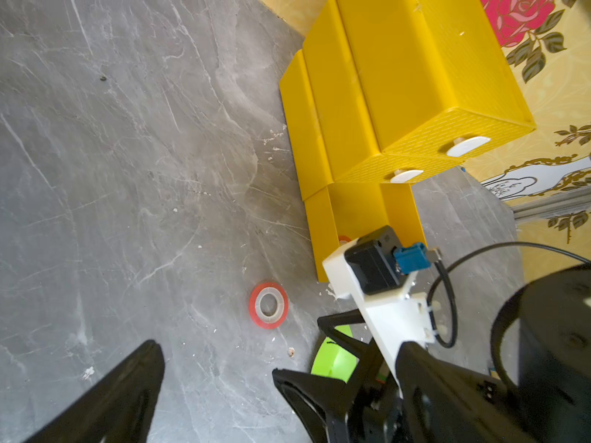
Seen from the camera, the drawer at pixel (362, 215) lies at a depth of 0.45 meters.
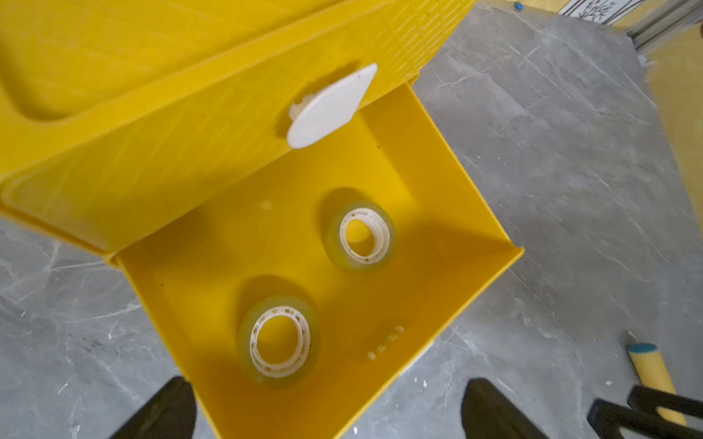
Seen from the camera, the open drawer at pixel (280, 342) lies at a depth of 0.20 meters.
